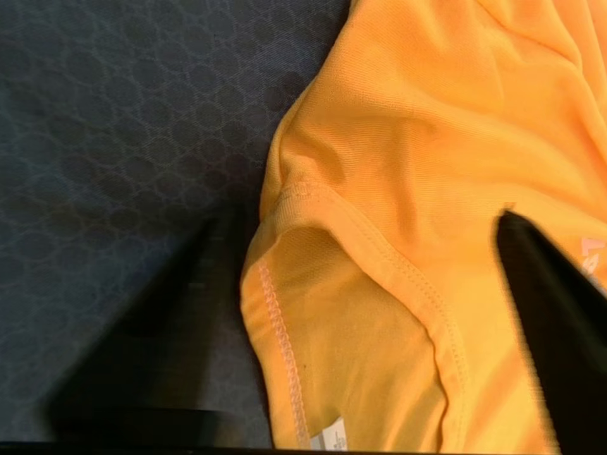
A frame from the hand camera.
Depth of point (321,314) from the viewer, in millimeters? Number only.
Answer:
129
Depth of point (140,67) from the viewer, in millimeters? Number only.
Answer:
100
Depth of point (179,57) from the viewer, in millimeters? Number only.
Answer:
103
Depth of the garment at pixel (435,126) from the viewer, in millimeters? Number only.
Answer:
134
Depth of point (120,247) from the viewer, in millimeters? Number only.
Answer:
105
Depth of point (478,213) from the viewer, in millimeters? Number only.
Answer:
151
